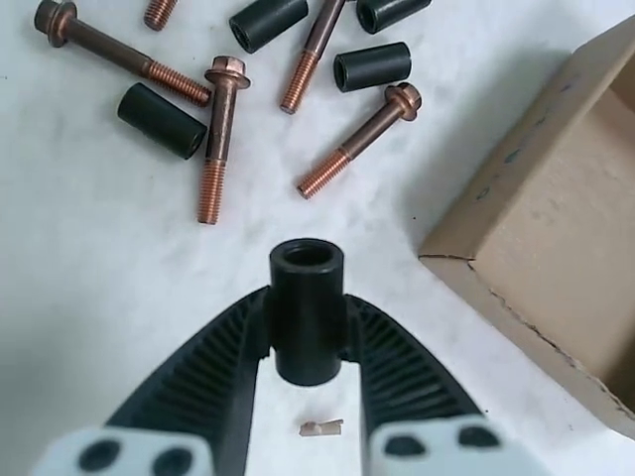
What's the distance from my viewpoint to the point at column 146, row 409? Give it in m.
0.086 m.
what depth is the black sleeve @ column 306, row 298 at
Give it in m.
0.118 m.
What's the depth of the cardboard box @ column 556, row 198 in this frame? Give it in m.
0.244 m.
